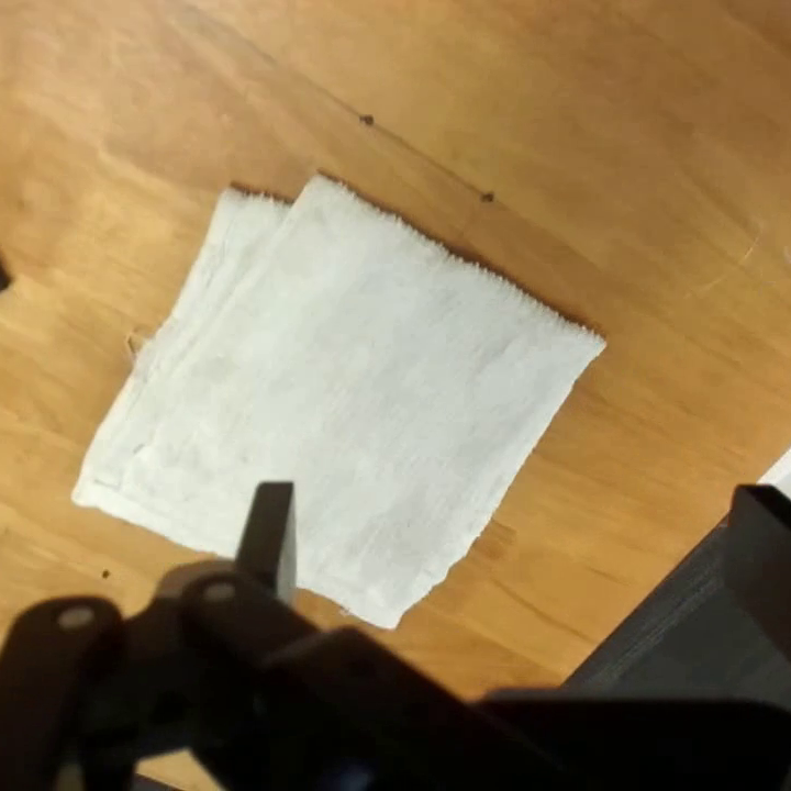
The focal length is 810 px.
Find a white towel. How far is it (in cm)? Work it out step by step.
Pixel: (355, 371)
Opposite edges: (166, 322), (501, 498)
Apparent size = √((501 - 166)² + (498 - 322)²) = 378 px
Physical size ≈ 21.1 cm
Distance = focal length · physical size / apparent size = 810 · 21.1 / 378 = 45.2 cm
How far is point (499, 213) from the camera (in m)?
0.394
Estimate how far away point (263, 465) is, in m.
0.455
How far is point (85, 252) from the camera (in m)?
0.398
